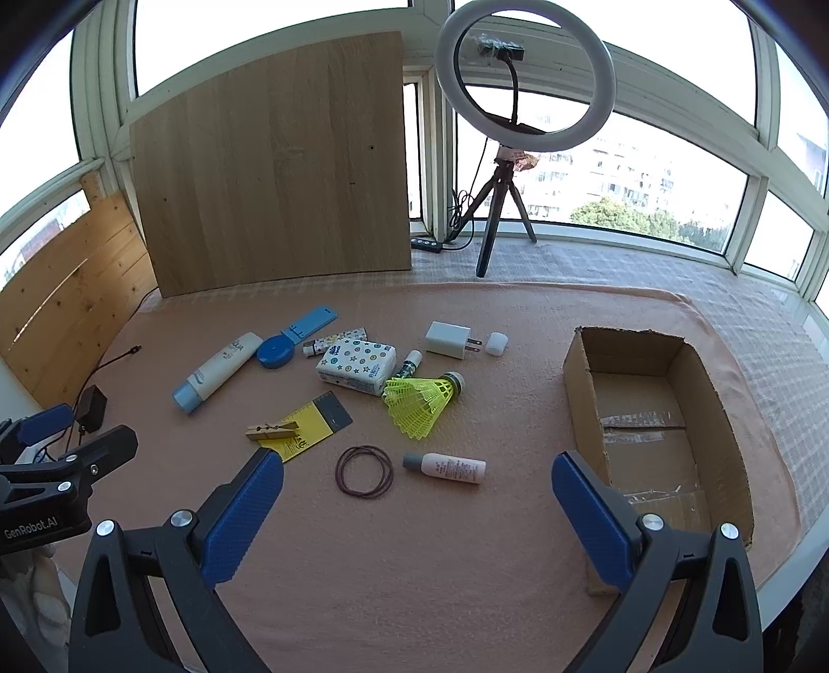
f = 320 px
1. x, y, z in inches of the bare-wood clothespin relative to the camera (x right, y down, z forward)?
[-5.8, 2.9, 11.7]
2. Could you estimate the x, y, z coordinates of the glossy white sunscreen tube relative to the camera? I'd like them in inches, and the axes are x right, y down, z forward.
[-9.6, 0.7, 13.4]
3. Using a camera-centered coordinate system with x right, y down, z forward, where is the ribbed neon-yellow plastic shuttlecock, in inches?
[0.1, 1.5, 11.1]
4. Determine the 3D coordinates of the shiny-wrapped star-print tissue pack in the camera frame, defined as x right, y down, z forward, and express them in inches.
[-2.4, 0.3, 13.1]
